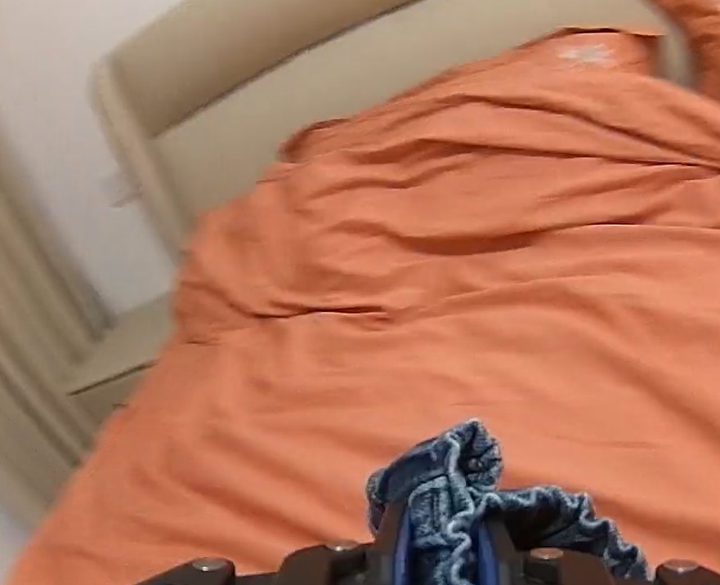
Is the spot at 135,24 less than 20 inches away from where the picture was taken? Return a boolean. False
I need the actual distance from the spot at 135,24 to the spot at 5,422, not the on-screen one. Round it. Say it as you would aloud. Thirty-seven inches
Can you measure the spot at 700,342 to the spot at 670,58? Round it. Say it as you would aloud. Twenty-four inches
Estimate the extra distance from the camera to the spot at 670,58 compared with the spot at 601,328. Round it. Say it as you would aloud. Twelve inches
